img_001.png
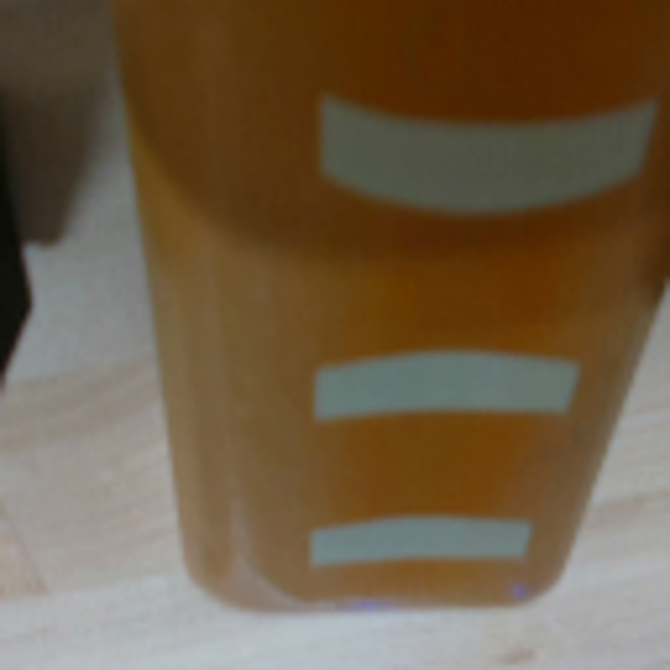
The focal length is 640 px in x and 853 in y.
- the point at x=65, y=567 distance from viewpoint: 0.105 meters
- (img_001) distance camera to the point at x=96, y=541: 0.102 meters
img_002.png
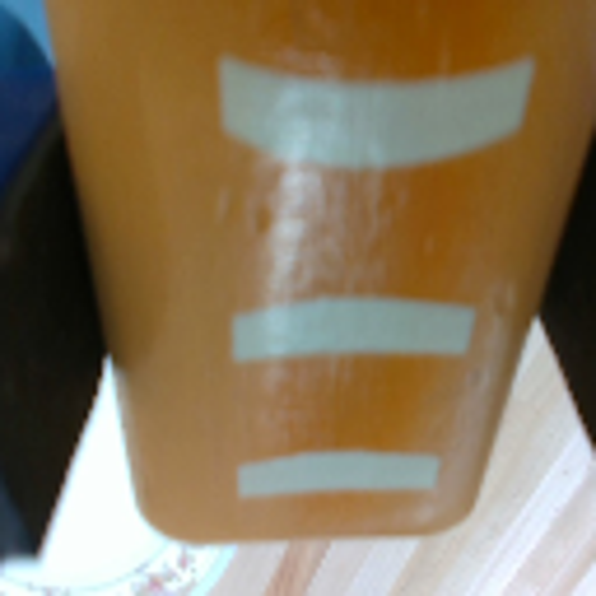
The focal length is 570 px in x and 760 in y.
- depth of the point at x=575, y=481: 0.445 meters
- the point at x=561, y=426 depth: 0.421 meters
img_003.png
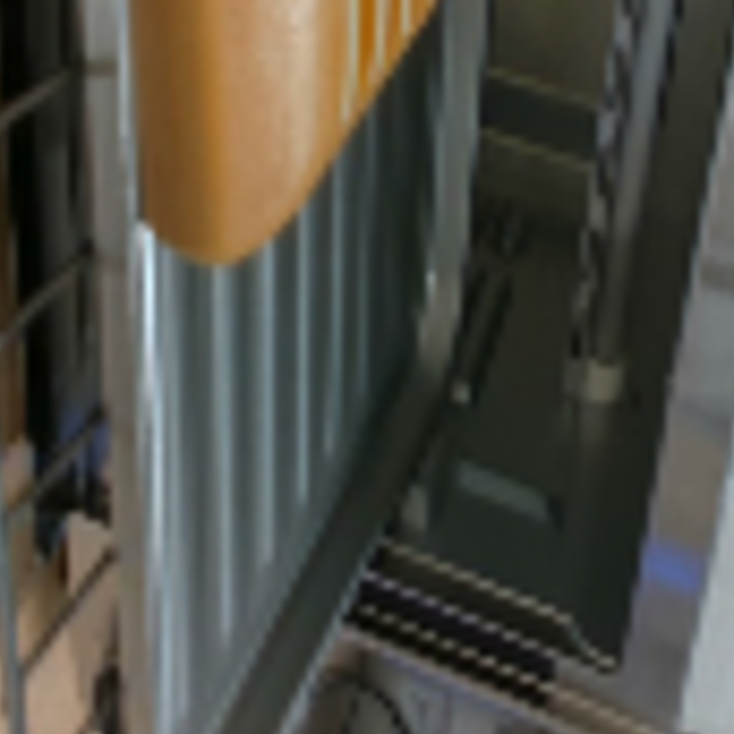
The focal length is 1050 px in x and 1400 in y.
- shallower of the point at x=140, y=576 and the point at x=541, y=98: the point at x=140, y=576
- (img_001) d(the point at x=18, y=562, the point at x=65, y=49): 0.068 meters
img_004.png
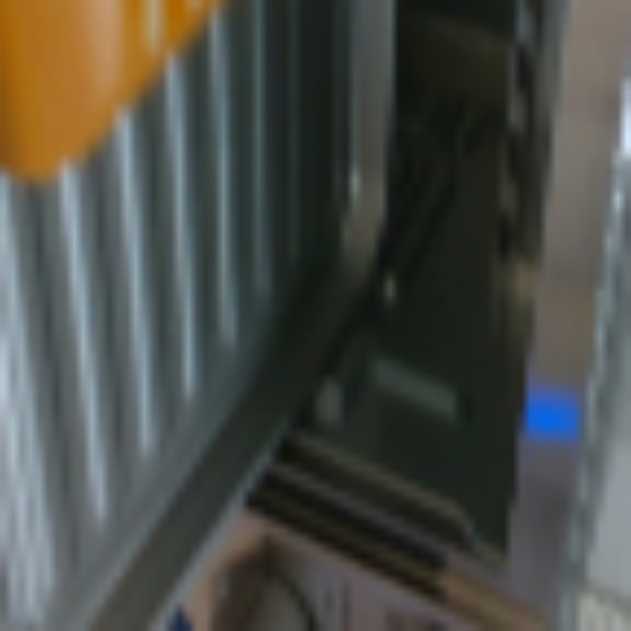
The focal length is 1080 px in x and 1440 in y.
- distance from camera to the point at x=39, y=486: 0.281 meters
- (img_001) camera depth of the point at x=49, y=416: 0.088 meters
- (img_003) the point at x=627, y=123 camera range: 0.362 meters
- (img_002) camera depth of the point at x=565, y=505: 0.455 meters
